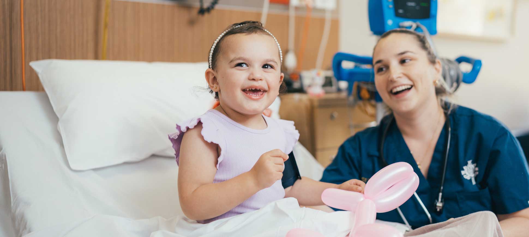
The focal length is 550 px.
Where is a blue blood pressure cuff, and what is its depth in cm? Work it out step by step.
Position in the image: (290, 172)
Opposite edges: (288, 187), (293, 152)
Apparent span = √((293 − 288)² + (187 − 152)²) = 35 px
Physical span ≈ 7.3 cm
Depth = focal length × physical span ÷ apparent span = 550 × 7.3 ÷ 35 = 114.7 cm
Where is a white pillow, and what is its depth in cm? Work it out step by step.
Position in the image: (120, 107)
Opposite edges: (55, 111), (212, 100)
Apparent span = √((212 − 55)² + (111 − 100)²) = 157 px
Physical span ≈ 39.7 cm
Depth = focal length × physical span ÷ apparent span = 550 × 39.7 ÷ 157 = 139.1 cm
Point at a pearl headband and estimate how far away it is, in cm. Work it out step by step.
Position in the image: (233, 28)
Opposite edges: (213, 44), (279, 43)
Apparent span = √((279 − 213)² + (44 − 43)²) = 66 px
Physical span ≈ 13.1 cm
Depth = focal length × physical span ÷ apparent span = 550 × 13.1 ÷ 66 = 109.2 cm
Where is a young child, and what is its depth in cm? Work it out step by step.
Position in the image: (240, 134)
Opposite edges: (236, 215), (247, 21)
Apparent span = √((247 − 236)² + (215 − 21)²) = 194 px
Physical span ≈ 36.8 cm
Depth = focal length × physical span ÷ apparent span = 550 × 36.8 ÷ 194 = 104.3 cm
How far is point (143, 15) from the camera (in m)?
1.810
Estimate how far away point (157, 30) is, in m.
1.846
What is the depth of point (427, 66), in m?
1.369
